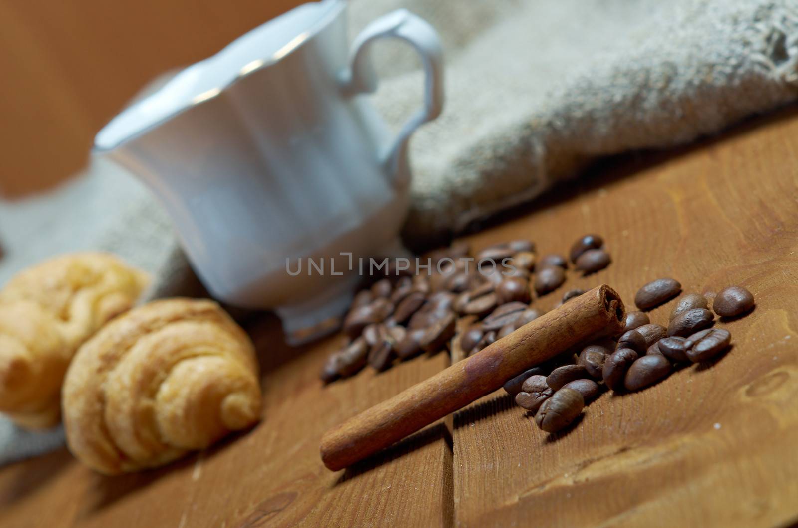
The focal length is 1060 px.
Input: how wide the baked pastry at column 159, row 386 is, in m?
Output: 0.056 meters
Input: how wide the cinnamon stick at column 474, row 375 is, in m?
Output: 0.008 meters
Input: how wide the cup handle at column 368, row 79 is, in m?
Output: 0.029 meters
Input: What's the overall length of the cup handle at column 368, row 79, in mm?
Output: 49 millimeters
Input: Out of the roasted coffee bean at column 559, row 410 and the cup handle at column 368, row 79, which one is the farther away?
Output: the cup handle
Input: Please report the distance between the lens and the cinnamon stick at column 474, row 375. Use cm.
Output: 23.2 centimeters
